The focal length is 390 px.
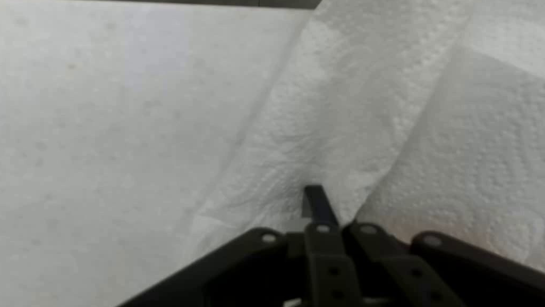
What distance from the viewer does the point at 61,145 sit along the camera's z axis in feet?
0.525

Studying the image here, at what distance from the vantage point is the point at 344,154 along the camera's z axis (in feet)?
0.519

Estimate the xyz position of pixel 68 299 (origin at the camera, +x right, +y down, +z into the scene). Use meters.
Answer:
(-0.098, 0.070, 0.181)

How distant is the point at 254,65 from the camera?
152mm

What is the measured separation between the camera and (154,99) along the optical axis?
0.155 m

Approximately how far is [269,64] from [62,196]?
106mm

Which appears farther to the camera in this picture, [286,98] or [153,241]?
[153,241]

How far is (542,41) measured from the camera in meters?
0.150

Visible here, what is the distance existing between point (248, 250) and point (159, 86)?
0.258 feet

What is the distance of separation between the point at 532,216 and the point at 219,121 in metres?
0.135

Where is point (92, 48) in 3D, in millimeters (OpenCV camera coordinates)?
(-69, -40, 149)

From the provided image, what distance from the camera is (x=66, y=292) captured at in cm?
17.9

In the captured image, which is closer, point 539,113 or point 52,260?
point 539,113

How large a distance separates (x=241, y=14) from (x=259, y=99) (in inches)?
1.27

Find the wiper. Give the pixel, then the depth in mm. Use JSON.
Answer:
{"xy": [444, 83], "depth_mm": 152}

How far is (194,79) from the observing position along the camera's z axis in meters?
0.153

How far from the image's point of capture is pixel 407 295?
0.295 feet
